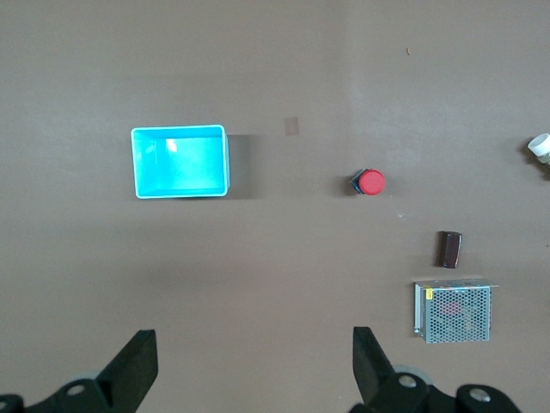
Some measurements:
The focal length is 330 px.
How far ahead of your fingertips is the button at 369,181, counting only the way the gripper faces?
Estimated 34.6 centimeters.
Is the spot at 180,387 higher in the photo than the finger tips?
No.
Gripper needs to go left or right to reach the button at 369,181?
Easy: right.
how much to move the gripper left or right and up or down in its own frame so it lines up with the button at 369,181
It's 14.9 centimeters right and 7.5 centimeters up in the gripper's frame.
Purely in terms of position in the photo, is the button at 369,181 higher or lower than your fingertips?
The button at 369,181 is higher in the photo.
